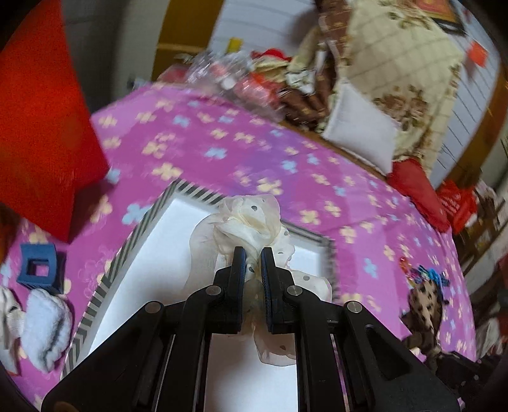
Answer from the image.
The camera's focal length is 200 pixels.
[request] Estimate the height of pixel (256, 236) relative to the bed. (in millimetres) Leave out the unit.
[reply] 102
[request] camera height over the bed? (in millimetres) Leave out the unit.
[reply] 201
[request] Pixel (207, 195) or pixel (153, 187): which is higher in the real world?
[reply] pixel (207, 195)
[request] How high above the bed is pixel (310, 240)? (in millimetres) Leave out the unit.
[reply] 25
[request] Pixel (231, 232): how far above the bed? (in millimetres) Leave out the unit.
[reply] 104
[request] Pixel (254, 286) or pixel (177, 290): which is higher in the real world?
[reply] pixel (254, 286)
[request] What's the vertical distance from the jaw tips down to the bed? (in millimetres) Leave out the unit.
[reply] 89
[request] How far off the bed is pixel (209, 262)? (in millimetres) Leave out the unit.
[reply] 87
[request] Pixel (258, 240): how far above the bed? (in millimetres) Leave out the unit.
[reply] 102
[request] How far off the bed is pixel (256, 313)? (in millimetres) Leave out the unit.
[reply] 99
